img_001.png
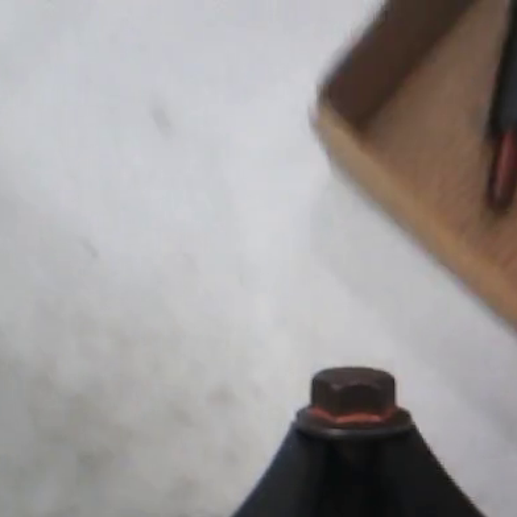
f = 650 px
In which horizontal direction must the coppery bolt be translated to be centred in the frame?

left

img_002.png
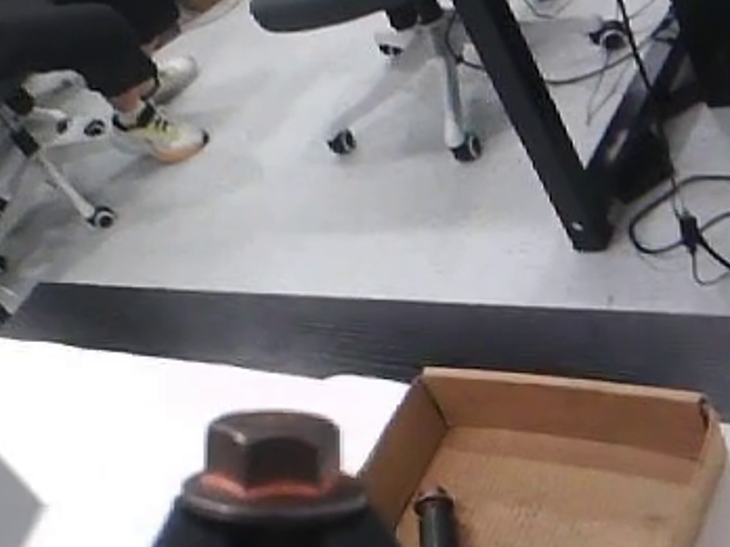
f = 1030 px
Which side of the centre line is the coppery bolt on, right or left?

left

